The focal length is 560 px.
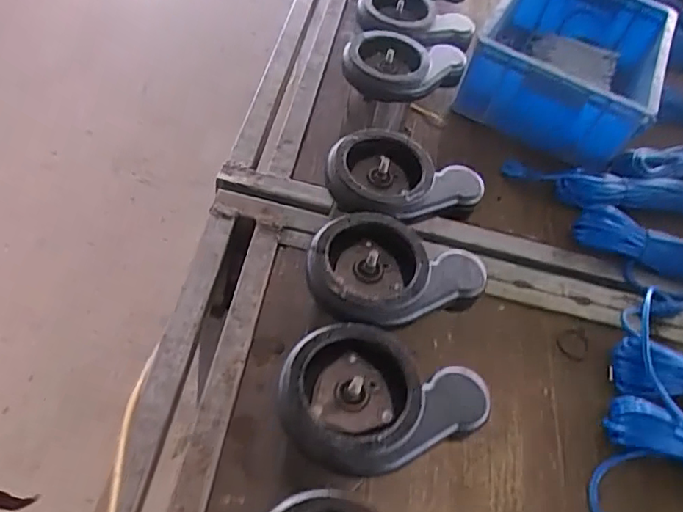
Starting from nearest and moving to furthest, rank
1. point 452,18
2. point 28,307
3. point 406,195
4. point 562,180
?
point 406,195, point 452,18, point 562,180, point 28,307

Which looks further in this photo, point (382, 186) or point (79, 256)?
point (79, 256)

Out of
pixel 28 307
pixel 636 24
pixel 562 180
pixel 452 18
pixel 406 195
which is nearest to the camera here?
pixel 406 195

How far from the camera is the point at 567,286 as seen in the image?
82.6 cm

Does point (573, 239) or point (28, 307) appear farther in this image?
point (28, 307)

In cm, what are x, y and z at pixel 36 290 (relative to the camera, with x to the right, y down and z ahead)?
(-86.6, 9.9, 160.1)

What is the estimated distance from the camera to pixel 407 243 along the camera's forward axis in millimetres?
568

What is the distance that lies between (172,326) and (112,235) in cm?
115.9

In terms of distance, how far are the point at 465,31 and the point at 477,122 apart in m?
0.226

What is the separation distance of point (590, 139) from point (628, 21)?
396 millimetres

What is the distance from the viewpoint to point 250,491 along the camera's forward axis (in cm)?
56.6

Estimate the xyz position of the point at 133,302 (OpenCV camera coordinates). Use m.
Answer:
(-0.588, 0.132, 1.592)

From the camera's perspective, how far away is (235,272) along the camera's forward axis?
847 millimetres

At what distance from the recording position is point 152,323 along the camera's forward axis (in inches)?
61.45

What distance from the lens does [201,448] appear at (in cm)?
57.7

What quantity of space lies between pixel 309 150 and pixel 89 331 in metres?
0.988

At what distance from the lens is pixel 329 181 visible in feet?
1.982

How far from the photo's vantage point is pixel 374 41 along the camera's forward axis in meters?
0.788

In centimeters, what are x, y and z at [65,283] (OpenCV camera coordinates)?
(-79.4, 7.9, 162.4)

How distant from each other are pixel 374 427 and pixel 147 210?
144.2 centimetres

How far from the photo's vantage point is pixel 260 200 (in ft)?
2.589

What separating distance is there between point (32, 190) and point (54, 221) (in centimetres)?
13.2

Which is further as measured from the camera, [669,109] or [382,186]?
[669,109]
